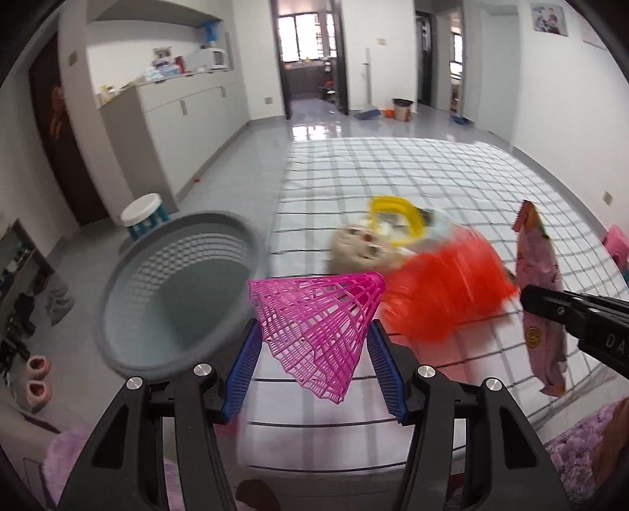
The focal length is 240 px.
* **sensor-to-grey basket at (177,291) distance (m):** 0.39
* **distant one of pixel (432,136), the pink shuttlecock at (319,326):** pixel (432,136)
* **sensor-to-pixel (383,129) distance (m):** 2.15
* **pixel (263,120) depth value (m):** 2.70
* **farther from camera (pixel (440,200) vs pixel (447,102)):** pixel (447,102)
